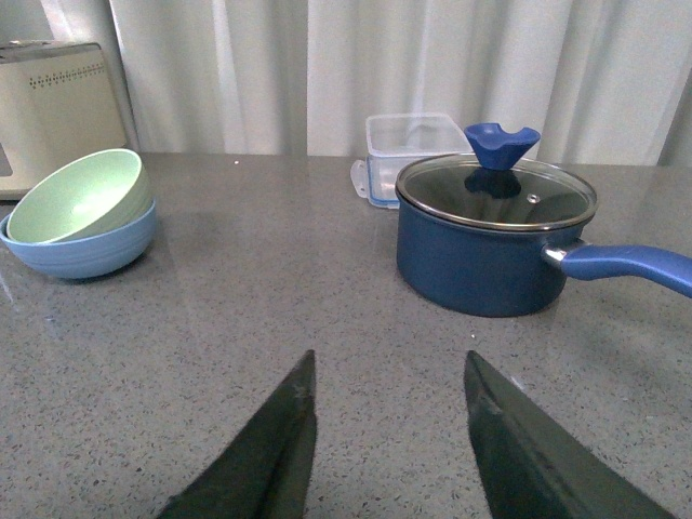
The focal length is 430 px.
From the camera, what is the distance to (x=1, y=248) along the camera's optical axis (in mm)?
467

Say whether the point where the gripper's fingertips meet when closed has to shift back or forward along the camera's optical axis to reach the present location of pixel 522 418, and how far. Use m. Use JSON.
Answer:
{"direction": "back", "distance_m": 0.026}

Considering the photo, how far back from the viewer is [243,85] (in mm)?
693

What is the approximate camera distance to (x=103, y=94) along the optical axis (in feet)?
2.175

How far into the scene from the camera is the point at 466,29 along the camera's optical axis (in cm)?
62.4

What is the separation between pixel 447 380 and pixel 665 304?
22.1 cm

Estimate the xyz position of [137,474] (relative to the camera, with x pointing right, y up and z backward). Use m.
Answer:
(-0.116, -0.117, -0.238)

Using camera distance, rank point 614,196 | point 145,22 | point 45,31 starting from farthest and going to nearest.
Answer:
point 45,31 → point 145,22 → point 614,196

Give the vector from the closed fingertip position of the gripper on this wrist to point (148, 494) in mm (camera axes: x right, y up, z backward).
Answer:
(-113, -100, -127)

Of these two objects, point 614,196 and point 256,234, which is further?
point 614,196

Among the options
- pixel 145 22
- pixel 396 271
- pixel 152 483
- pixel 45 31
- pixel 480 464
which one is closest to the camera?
pixel 480 464

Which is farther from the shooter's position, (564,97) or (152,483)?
(564,97)

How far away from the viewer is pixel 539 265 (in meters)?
0.324

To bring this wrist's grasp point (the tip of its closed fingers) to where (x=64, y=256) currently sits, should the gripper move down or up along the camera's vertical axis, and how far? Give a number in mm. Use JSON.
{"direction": "up", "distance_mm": 29}

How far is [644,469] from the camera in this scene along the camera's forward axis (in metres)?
0.236

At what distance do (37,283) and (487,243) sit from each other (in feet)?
1.347

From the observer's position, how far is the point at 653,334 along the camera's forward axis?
334 millimetres

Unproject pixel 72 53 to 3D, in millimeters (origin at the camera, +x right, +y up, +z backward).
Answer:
(-380, 293, -591)

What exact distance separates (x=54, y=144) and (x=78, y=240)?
29.5cm

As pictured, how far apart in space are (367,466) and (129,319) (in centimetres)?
23.6

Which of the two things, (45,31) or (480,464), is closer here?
(480,464)

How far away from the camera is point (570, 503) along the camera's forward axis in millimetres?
62

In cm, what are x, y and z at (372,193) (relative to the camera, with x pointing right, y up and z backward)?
(3.3, 9.3, -55.6)

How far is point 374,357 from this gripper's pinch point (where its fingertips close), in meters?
0.219

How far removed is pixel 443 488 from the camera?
0.746 feet

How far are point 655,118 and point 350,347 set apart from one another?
2.178 ft

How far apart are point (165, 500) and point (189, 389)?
7.7 cm
